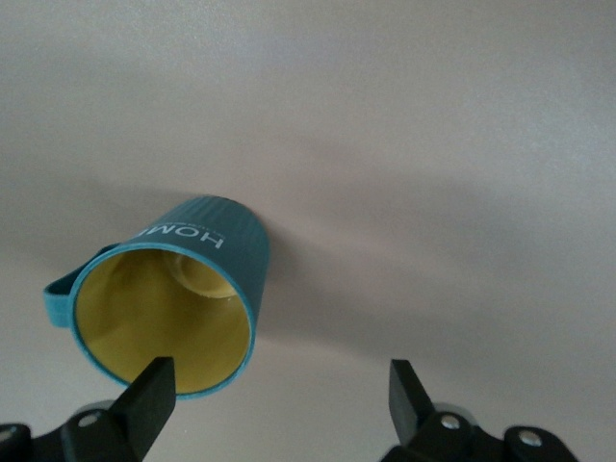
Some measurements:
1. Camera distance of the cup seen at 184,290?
Around 10.2 inches
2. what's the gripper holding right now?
it isn't holding anything.
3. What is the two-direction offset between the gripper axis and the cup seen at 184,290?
3.0 inches left, 0.3 inches up
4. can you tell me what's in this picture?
a teal mug with a yellow inside and white lettering sits on a plain pale surface, with two black gripper fingers at the bottom of the view.
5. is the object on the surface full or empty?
it's empty
